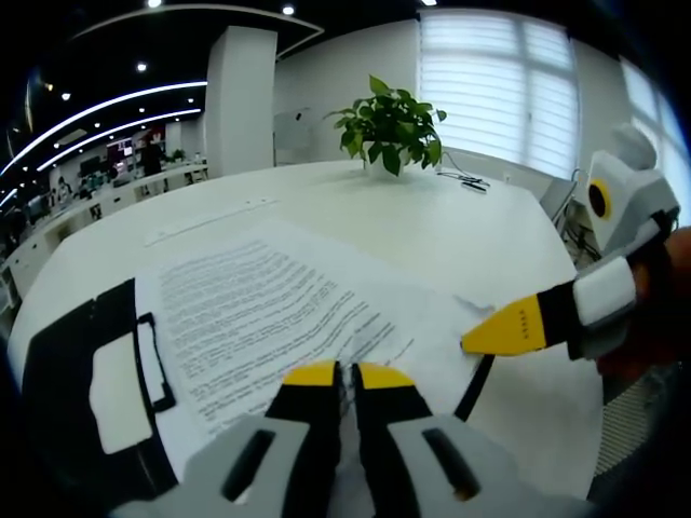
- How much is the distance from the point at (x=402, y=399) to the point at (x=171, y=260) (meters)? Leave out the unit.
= 0.273
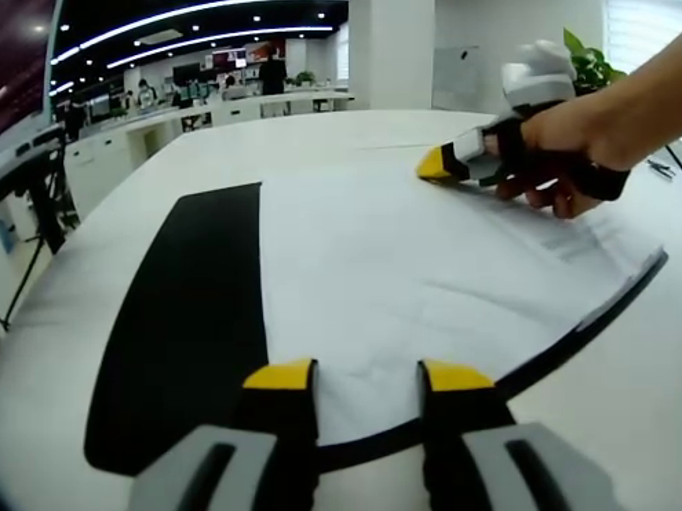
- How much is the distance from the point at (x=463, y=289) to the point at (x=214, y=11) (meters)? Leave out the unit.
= 6.442
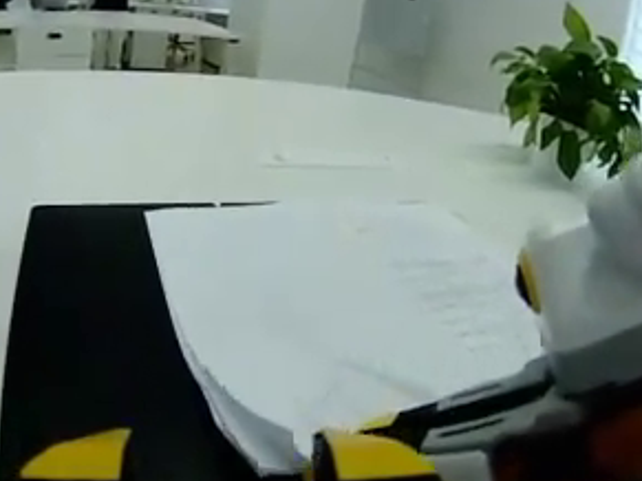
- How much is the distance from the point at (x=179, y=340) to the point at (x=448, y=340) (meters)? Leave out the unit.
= 0.195
